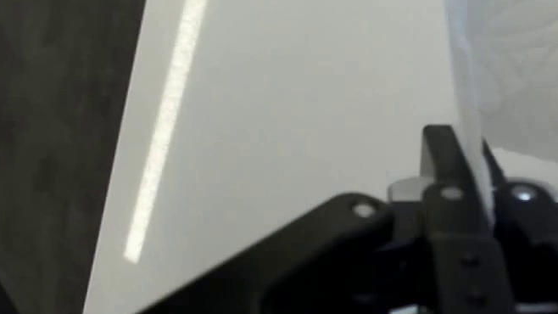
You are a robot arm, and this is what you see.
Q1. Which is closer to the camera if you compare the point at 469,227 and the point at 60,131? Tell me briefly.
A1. Looks like the point at 469,227.

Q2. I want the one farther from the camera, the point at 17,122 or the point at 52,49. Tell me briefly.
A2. I think the point at 17,122.

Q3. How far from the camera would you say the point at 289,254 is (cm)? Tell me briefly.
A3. Roughly 11.0 cm from the viewpoint.

